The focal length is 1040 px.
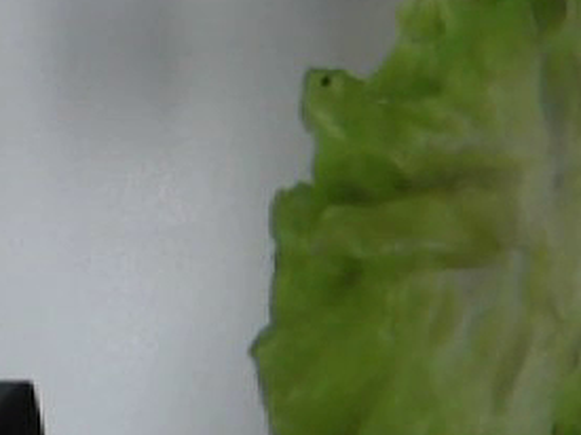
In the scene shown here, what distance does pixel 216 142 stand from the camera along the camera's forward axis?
20.5cm

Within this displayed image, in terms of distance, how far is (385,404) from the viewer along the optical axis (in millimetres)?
138

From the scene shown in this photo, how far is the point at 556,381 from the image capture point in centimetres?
16.2

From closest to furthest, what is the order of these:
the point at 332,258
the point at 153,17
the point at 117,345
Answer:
1. the point at 332,258
2. the point at 153,17
3. the point at 117,345

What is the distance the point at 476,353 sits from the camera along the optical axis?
0.15 metres

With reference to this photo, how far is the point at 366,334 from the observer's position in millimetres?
136

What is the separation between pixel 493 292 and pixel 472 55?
0.111 feet

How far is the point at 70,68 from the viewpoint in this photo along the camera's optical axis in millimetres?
200

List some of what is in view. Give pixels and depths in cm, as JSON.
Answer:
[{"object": "lettuce", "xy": [501, 246], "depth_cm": 14.6}]

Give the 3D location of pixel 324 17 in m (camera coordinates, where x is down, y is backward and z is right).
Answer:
(-0.038, -0.198, 0.006)

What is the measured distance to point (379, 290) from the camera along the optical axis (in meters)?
0.14

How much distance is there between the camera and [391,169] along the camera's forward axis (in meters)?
0.13

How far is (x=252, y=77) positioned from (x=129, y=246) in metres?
0.04

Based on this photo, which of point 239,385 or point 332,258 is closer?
point 332,258

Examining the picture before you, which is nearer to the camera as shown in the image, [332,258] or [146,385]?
[332,258]

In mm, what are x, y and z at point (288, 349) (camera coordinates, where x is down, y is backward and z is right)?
(17, -134, 0)

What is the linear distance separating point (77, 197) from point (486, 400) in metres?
0.10
